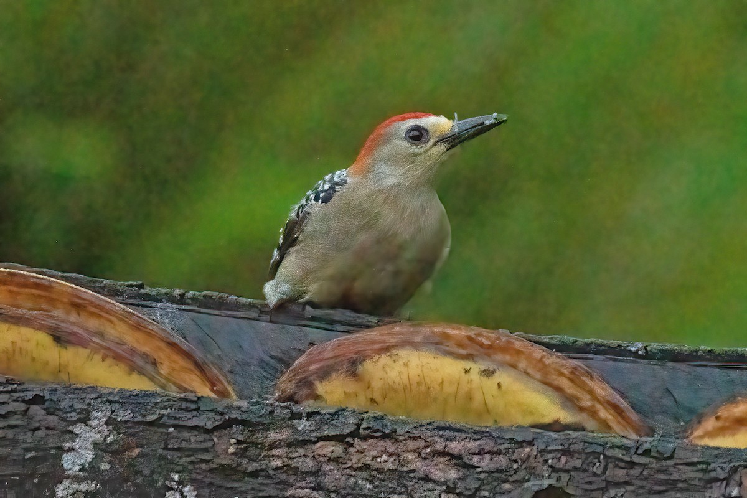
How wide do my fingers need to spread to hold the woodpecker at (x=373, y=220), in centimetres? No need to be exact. 6 cm
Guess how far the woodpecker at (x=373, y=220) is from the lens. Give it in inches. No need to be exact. 20 in
